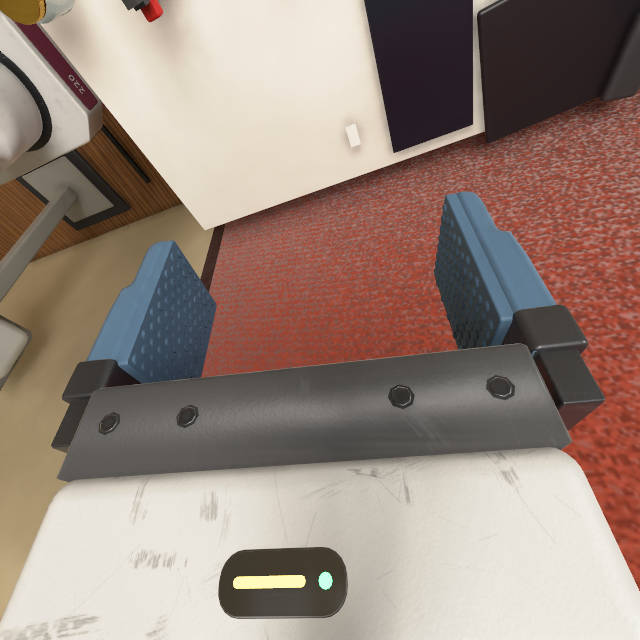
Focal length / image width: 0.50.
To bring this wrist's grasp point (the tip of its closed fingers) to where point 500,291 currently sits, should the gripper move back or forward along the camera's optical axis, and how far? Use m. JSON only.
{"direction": "back", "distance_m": 0.048}

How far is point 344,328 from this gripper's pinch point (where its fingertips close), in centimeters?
47.4

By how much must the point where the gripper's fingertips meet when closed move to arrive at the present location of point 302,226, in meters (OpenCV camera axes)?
(-0.041, -0.209, 0.697)

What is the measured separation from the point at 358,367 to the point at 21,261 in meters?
1.644

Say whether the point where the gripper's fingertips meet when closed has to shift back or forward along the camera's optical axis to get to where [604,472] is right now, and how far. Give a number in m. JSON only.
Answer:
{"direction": "forward", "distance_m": 0.233}

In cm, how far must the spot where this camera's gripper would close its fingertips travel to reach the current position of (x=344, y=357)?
44.6

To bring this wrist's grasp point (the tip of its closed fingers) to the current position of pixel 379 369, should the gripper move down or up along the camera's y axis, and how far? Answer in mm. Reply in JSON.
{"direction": "down", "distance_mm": 34}

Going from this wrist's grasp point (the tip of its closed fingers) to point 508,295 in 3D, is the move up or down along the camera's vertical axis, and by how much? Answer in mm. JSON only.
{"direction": "down", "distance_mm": 18}

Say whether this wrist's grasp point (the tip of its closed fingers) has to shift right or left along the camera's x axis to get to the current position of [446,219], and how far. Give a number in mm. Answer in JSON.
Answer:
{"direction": "right", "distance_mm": 44}

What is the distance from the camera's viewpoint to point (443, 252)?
11.7 cm

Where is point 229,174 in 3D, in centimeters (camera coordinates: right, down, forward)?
(-20.4, -32.8, 74.5)

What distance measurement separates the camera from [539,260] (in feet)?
1.765

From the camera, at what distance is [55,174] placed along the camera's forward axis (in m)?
1.461

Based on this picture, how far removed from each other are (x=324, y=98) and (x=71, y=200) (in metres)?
1.434

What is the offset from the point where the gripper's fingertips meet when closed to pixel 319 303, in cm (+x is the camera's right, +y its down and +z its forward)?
(0.2, -0.9, 52.7)

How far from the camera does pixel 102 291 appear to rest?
1403 mm

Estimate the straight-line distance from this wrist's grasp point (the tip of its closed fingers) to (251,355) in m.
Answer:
0.537

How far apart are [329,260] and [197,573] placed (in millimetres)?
690

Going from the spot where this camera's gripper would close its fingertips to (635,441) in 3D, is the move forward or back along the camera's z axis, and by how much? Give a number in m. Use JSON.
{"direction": "forward", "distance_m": 0.238}

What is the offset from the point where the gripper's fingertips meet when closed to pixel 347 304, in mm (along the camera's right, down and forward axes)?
(55, -5, 500)
